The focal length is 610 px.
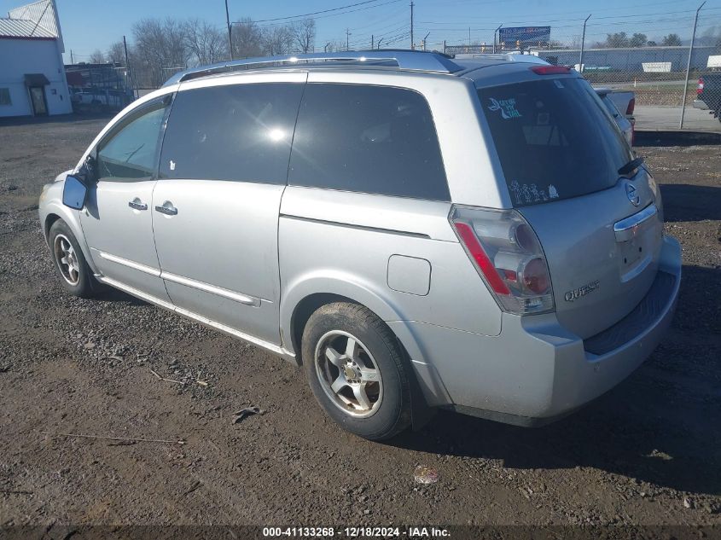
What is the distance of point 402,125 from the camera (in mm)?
3133

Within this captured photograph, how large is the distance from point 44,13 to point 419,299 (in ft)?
166

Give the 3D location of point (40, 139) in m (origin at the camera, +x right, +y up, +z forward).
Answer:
(-12.61, 5.15, 24.20)

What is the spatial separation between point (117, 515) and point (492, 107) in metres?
2.65

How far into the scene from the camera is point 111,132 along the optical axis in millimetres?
4926

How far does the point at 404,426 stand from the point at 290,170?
5.13 feet

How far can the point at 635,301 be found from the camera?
3.28 metres

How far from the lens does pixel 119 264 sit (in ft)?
15.9

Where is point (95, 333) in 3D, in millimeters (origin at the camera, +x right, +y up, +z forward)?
(-2139, -516, 4949)

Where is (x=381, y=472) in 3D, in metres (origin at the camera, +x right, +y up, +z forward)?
(0.11, -1.04, 3.17)

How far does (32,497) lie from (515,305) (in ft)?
8.30

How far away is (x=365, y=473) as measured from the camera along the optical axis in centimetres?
316

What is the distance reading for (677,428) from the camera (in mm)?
3381

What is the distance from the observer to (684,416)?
3484 millimetres

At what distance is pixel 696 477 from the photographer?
9.84ft

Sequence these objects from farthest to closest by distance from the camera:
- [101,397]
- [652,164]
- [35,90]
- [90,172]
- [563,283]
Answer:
1. [35,90]
2. [652,164]
3. [90,172]
4. [101,397]
5. [563,283]

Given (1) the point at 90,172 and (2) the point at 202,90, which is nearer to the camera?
(2) the point at 202,90

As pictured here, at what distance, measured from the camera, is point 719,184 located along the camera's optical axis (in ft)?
30.9

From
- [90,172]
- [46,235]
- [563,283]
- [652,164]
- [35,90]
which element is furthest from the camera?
[35,90]

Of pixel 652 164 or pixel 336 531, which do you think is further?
pixel 652 164

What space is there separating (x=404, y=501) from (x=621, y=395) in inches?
63.6

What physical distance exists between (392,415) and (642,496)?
1234 mm

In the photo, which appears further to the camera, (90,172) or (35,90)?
(35,90)
